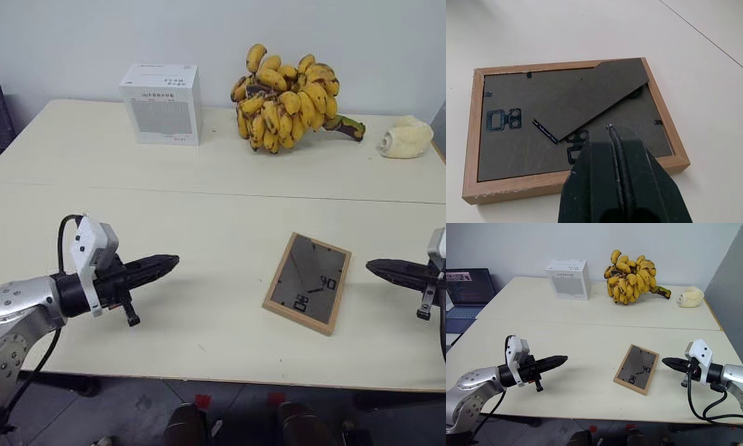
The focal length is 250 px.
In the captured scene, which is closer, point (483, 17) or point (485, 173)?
point (485, 173)

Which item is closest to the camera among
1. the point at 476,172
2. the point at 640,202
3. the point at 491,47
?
the point at 640,202

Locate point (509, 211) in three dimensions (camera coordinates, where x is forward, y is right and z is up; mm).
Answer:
(161, -57, -67)

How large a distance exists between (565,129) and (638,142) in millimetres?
105

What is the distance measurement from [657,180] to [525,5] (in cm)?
29.4

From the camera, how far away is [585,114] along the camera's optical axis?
0.611 ft

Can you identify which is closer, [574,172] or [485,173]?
[574,172]

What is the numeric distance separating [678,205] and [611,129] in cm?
3.4

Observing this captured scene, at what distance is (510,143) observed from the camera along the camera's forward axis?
16.5 cm

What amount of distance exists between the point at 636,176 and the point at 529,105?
13.6 cm

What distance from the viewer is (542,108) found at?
185 mm

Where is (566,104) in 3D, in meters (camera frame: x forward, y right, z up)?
(0.189, -0.022, 0.006)

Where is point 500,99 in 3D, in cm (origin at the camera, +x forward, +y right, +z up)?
(18.4, -7.2, 0.9)

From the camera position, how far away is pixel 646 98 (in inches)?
8.42

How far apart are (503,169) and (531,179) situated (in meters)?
0.019

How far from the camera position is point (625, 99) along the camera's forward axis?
0.209 meters

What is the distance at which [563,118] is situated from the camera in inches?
7.12

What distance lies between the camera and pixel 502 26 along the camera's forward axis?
27.5 centimetres

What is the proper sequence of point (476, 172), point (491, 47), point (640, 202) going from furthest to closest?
point (491, 47) → point (476, 172) → point (640, 202)

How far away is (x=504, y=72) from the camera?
0.200m

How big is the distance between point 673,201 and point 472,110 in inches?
6.25

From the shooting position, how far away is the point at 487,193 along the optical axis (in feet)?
0.486

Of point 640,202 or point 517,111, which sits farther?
point 517,111
